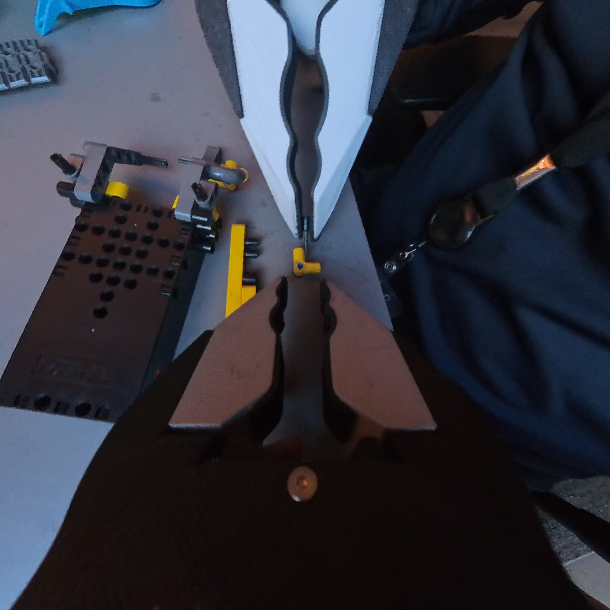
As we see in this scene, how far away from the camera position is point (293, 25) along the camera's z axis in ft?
0.40

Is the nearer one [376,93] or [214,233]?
[376,93]

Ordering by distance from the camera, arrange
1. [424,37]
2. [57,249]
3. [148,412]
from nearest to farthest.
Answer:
1. [148,412]
2. [57,249]
3. [424,37]

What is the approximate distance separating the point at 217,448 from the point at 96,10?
0.33 metres

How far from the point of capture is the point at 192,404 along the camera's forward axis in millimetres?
69

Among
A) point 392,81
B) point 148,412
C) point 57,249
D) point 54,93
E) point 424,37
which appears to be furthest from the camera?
point 392,81

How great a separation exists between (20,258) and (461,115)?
28.5cm

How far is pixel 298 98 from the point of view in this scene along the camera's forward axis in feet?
0.66

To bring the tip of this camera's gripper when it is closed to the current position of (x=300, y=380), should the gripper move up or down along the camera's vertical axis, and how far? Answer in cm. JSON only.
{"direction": "down", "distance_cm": 5.8}

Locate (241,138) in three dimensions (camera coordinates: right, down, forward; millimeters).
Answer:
(-45, -120, 184)

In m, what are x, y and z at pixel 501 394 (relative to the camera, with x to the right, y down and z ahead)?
(0.127, 0.057, 0.165)

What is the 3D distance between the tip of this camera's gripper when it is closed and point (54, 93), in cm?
21.5

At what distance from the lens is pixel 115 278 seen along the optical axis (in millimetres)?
127

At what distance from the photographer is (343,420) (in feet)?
0.23

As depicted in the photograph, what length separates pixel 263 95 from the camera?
0.389ft

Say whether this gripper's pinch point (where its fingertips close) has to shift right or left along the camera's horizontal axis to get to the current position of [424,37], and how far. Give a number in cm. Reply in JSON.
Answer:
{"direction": "right", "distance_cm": 9.9}

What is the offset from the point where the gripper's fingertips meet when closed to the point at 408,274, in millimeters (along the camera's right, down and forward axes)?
(78, -8, 41)

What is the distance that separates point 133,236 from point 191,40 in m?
0.18

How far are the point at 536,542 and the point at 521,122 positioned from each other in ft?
0.62

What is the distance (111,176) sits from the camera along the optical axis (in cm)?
16.4

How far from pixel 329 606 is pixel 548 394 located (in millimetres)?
172

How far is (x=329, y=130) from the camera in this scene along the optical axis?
0.12 m

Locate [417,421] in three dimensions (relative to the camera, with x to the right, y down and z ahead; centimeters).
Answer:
(2.9, 3.0, 6.5)

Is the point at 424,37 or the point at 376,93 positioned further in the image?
the point at 424,37

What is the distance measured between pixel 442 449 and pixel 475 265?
0.14m

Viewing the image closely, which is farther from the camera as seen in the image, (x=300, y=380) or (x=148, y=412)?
(x=300, y=380)

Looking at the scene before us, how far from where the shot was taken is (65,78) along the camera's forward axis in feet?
0.59
